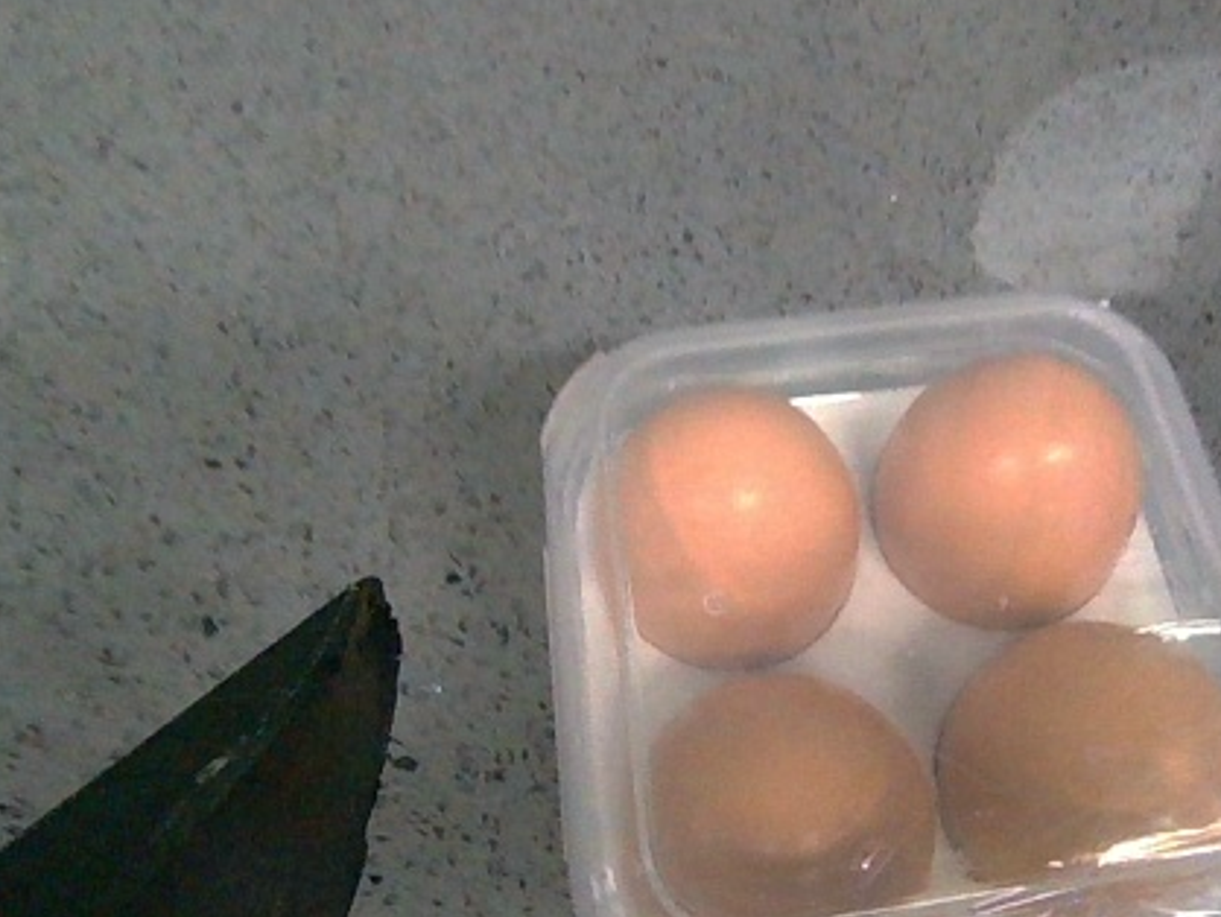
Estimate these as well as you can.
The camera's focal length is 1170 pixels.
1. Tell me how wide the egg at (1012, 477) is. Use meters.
0.04 meters.
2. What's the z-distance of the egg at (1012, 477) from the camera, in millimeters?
174 millimeters.
